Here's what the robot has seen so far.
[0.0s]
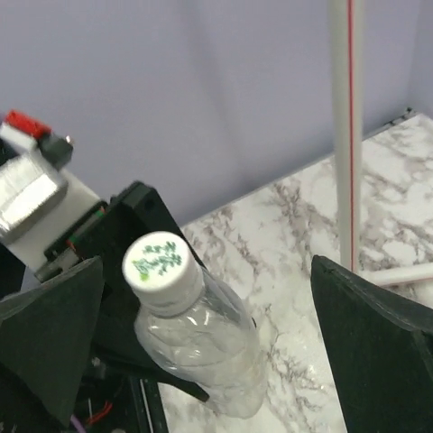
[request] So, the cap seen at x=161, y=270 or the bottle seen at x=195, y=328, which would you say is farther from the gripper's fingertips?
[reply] the bottle
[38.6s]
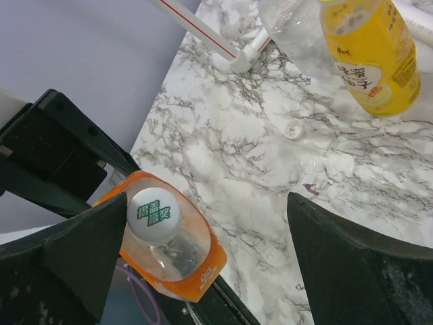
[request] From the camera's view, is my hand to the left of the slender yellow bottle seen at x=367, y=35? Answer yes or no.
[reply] yes
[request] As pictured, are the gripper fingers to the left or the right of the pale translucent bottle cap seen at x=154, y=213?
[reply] right
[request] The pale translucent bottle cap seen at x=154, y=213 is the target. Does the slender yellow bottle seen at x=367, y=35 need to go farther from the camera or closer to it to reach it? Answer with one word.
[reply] closer
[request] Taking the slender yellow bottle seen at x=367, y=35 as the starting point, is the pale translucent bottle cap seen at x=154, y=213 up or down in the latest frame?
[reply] down
